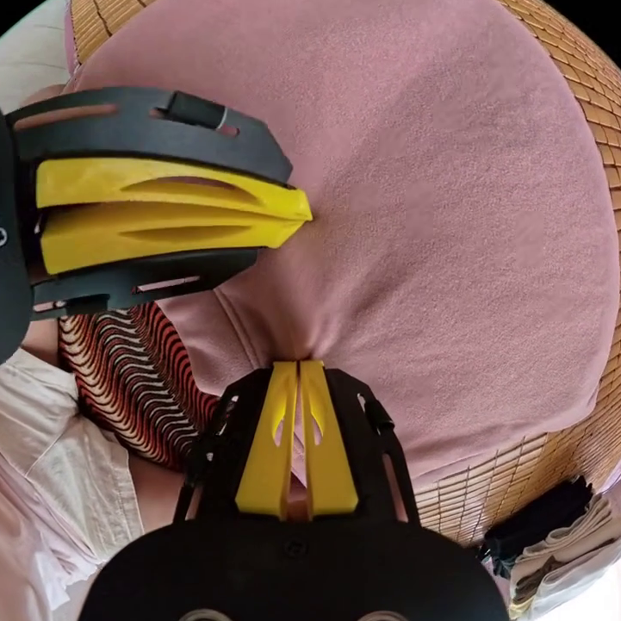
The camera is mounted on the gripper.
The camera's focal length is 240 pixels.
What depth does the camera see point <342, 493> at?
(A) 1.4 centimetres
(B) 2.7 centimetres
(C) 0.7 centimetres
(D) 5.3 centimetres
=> (D)
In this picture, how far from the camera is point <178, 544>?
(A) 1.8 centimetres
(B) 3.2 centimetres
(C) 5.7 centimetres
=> (B)
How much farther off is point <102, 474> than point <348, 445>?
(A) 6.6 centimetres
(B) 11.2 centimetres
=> (B)
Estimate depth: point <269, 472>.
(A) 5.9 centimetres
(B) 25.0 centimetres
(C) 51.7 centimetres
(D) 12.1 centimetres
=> (A)
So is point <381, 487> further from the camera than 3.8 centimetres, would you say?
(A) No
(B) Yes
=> (B)
